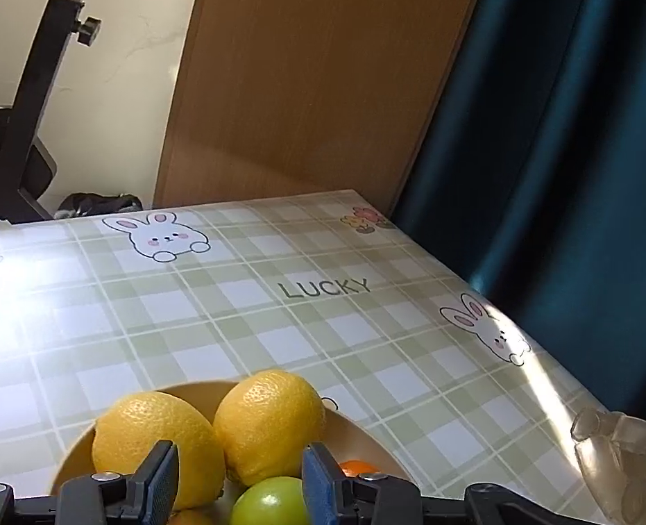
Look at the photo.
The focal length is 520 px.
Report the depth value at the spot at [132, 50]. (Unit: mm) Maybe 1056 mm.
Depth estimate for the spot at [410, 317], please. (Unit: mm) Looks like 445 mm.
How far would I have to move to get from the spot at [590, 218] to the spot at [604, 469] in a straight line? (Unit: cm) I get 25.6 cm.
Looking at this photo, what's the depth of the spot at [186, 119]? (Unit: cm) Roughly 59.0 cm.
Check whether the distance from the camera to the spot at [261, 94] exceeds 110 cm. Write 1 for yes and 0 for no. 0
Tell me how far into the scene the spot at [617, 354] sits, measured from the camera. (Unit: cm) It's 46.9 cm away.
